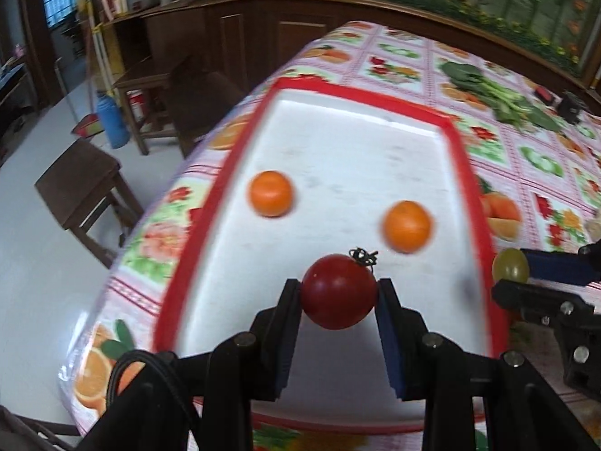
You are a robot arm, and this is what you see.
Input: If a vertical line swept across the image from right to left, which would it hit last: the green grape seen at column 509, row 263 or the red tomato seen at column 339, row 292?
Output: the red tomato
Input: In a y-up frame laid over the photo, is the y component of the offset vector from the blue bottle seen at column 110, row 116 toward the red tomato seen at column 339, row 292 negative or positive?
Output: negative
Input: Which appears later when sweeping across the photo from left to right, the green grape seen at column 509, row 263 or the red tomato seen at column 339, row 292?
Output: the green grape
